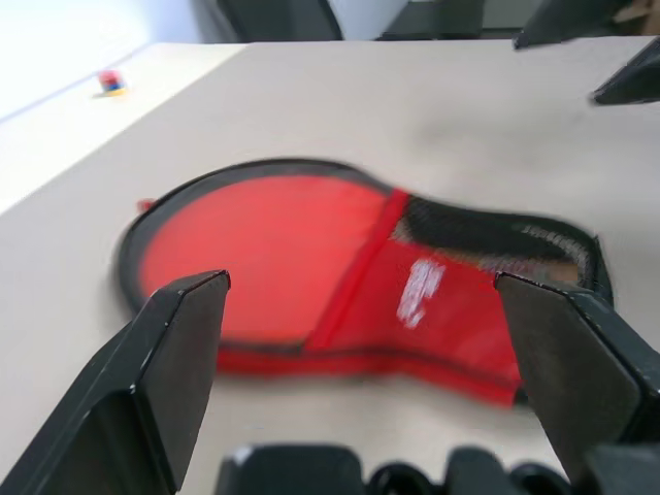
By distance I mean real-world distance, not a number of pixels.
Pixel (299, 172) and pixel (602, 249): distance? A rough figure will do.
21 centimeters
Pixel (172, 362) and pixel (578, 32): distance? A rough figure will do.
25 centimeters
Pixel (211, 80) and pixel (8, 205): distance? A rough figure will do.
28 centimeters
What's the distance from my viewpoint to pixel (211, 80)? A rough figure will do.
52 centimeters
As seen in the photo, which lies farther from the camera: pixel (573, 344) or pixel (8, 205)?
pixel (8, 205)
